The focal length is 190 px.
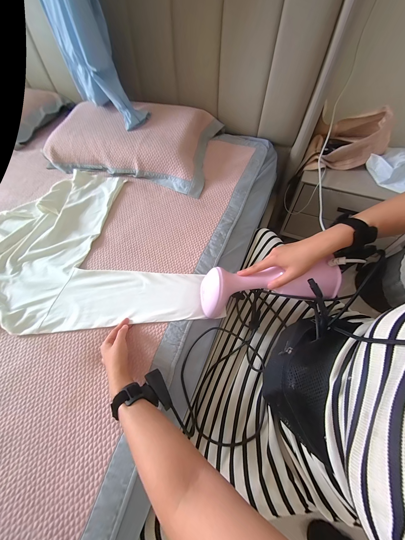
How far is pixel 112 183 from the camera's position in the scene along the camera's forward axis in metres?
0.714

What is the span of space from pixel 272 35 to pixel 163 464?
1.131 metres

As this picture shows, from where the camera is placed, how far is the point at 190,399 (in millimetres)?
413

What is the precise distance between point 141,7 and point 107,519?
1404 mm

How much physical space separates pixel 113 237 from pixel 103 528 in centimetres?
61.2

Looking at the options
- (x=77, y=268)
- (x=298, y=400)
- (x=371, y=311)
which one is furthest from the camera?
(x=371, y=311)

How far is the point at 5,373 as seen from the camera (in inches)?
17.01

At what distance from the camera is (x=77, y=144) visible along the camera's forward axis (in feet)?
2.321

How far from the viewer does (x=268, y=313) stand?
20.00 inches

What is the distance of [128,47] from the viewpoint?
0.789 m

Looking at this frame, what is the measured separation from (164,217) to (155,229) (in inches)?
2.21

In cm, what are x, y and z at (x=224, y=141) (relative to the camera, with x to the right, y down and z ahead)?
(8.8, -51.9, 78.1)

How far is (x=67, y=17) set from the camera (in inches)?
22.32

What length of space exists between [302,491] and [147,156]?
91.4 cm

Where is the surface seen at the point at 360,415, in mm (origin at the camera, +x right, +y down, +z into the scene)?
(173, 159, 212)

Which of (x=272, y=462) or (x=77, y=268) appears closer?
(x=272, y=462)

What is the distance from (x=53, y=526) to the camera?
0.323m

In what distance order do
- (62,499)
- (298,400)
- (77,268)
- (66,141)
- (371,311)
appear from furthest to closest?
(371,311) > (66,141) > (77,268) > (62,499) > (298,400)

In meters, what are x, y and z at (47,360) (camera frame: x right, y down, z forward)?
(-0.355, 0.208, 0.443)

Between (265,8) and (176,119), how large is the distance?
377 millimetres

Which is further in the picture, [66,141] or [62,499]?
[66,141]

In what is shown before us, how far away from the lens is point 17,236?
59.7 cm

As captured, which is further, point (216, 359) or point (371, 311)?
point (371, 311)
